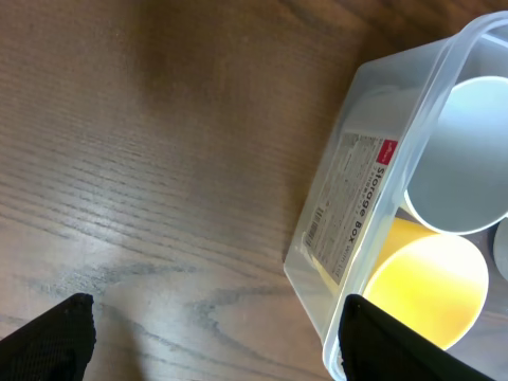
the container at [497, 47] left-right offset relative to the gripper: 13.1 cm to the right.
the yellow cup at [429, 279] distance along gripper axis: 8.9 cm.
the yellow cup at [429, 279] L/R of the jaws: Right.
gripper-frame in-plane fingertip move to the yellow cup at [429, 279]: 13.0 cm to the right; 6.5 cm down.
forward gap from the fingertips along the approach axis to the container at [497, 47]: 9.8 cm.
